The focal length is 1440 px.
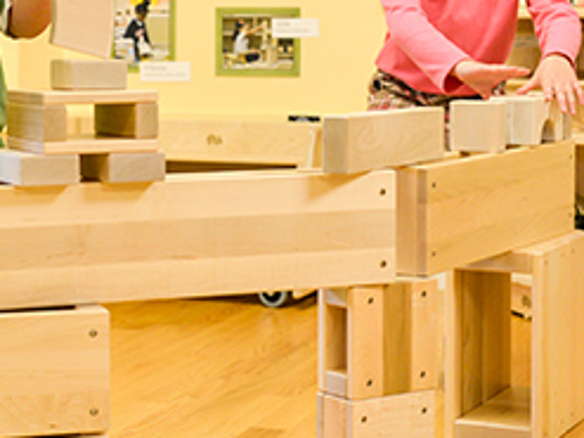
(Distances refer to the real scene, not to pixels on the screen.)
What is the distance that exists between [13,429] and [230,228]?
1.42ft

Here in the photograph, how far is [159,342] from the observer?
3.70m

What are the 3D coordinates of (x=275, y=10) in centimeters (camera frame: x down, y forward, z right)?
(-66, 457, -5)

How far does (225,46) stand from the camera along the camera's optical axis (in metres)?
4.61

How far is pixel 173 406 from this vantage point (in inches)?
120

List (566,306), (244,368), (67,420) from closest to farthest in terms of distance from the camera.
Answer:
(67,420) → (566,306) → (244,368)

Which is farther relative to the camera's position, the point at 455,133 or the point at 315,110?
the point at 315,110

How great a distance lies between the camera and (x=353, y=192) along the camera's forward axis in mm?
2236

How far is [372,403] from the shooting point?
2328 mm

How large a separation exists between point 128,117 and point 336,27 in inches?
98.7

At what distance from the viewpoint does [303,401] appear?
3.11m

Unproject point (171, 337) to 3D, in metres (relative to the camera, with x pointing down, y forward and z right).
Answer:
(0.31, 3.77, -0.32)

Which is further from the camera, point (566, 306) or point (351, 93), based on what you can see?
point (351, 93)

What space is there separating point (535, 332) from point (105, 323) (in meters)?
1.01

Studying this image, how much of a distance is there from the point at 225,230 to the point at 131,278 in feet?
0.53

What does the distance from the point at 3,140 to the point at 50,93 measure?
1.02 ft

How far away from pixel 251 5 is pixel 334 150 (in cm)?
247

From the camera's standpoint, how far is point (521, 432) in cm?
278

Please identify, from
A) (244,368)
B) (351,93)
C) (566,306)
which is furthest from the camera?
(351,93)

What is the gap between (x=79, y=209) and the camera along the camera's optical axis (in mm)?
2026

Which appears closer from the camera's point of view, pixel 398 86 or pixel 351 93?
pixel 398 86

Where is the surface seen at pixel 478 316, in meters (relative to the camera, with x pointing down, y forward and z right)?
(0.19, 2.94, 0.37)

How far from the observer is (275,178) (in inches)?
85.4
